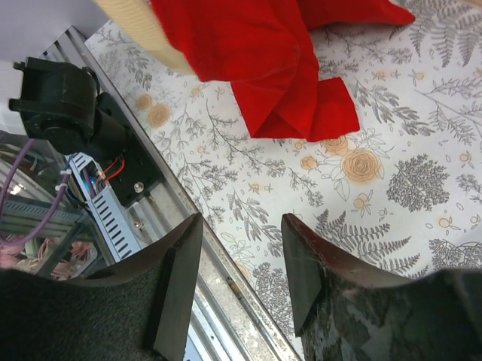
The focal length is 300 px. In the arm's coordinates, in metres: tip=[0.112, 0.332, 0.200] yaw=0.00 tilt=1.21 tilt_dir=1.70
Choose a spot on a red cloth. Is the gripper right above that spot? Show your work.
Red cloth: at (251, 44)
Spot straight below the gripper: (299, 253)
Offset right in the image ≈ 0.008 m, after correcting for the viewing angle (in raw pixels, the point is left of the landing spot)
Offset up in the image ≈ 0.105 m
Image right, in the arm's axes = (cos(yaw), sin(yaw)) = (cos(0.00), sin(0.00)) = (1.000, 0.000)
Image up, in the arm's axes = (-sin(yaw), cos(yaw)) = (0.000, 1.000)
Move = offset right · image right + offset up · image up = 0.008 · (1.000, 0.000) + 0.105 · (0.000, 1.000) = (0.008, 0.105) m
Goal = tip + move = (0.112, 0.332) + (0.008, 0.105) = (0.120, 0.437) m
Distance to move = √(0.008² + 0.105²) = 0.105 m
Lined up (within 0.02 m)? 0.105 ≥ 0.02, so no
